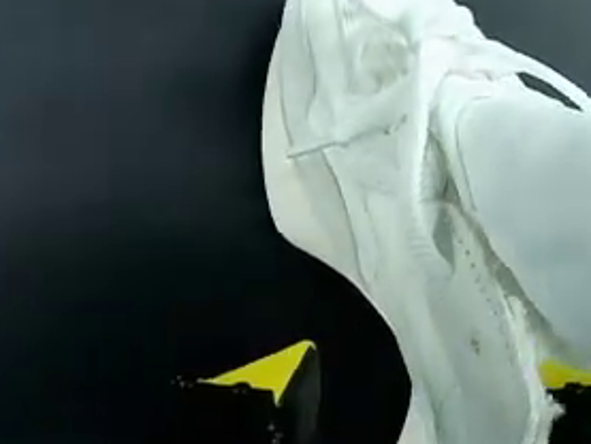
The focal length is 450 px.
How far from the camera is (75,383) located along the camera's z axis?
154mm

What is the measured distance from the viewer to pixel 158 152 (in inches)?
7.10

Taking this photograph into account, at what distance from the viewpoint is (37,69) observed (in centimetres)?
17.9

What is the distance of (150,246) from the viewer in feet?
0.563

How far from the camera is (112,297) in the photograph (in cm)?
16.5

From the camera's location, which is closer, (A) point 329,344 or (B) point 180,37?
(A) point 329,344

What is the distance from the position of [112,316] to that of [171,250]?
0.036 metres

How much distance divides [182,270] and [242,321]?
0.030 metres

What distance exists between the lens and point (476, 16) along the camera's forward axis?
0.225 m

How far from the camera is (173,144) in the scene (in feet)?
0.597

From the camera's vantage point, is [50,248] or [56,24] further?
[56,24]

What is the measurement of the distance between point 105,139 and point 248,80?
6.8cm

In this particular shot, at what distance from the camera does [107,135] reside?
0.178 metres

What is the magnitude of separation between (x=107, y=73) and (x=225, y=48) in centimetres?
5.6

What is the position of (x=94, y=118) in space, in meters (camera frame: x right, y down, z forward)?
(-0.089, -0.041, 0.179)

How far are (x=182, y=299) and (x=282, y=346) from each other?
42 mm

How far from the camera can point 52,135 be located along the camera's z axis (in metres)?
0.174

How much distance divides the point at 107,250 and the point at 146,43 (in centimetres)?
9.3

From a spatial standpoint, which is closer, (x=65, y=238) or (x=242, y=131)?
(x=65, y=238)

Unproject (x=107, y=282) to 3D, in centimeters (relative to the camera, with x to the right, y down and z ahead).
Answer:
(-7.5, 2.4, 16.5)

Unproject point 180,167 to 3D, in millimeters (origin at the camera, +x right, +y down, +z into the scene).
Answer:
(-48, -21, 180)
